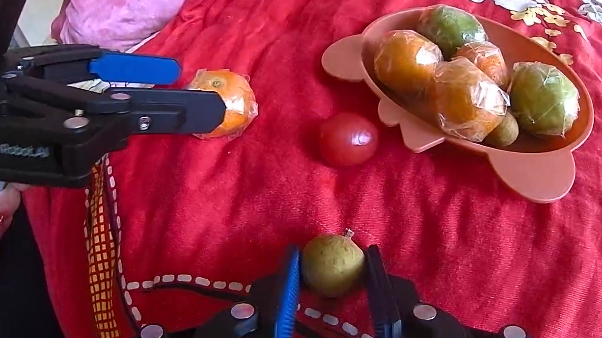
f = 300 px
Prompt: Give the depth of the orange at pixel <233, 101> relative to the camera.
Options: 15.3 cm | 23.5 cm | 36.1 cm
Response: 15.3 cm

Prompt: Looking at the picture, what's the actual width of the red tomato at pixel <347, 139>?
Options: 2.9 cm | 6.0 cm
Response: 2.9 cm

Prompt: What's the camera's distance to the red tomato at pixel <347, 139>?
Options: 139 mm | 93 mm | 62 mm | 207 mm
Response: 139 mm

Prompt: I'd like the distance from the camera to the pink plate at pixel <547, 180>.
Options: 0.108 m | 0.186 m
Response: 0.108 m

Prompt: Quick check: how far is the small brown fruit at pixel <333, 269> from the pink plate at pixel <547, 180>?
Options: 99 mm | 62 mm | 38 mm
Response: 99 mm

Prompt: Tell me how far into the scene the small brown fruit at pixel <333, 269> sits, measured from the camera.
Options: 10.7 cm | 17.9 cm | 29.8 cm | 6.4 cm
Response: 10.7 cm

